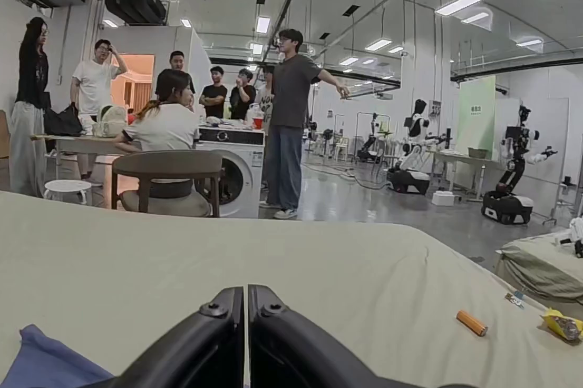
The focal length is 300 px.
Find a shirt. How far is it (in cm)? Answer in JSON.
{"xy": [295, 76], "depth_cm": 277.3}
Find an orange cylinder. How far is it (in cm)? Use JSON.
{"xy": [464, 317], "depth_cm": 43.0}
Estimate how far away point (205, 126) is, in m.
2.075
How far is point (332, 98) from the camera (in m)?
8.064
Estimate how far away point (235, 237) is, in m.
0.851
